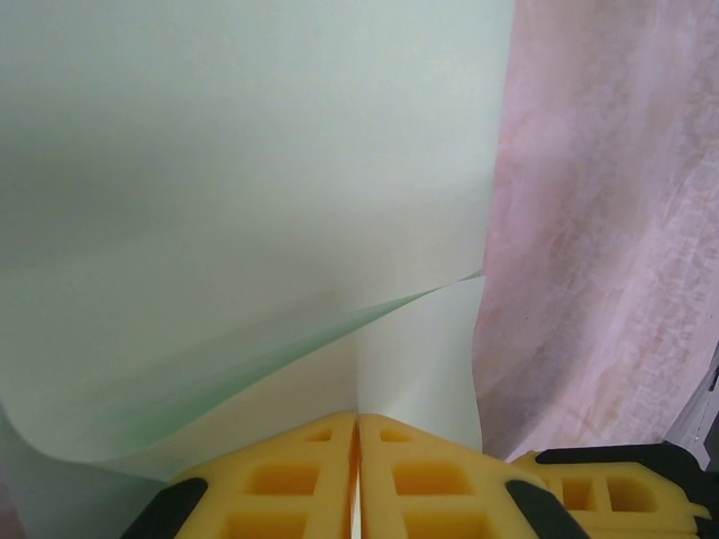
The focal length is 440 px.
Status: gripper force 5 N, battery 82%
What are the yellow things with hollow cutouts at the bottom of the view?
Gripper fingers
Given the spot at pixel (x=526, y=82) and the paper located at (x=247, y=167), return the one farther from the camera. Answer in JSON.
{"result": "spot at pixel (x=526, y=82)"}
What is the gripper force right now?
5 N
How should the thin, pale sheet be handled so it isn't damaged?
Grip it lightly by an edge and move it slowly so it doesn't tear or crease.
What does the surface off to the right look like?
Pinkish, with a mottled, streaky pattern
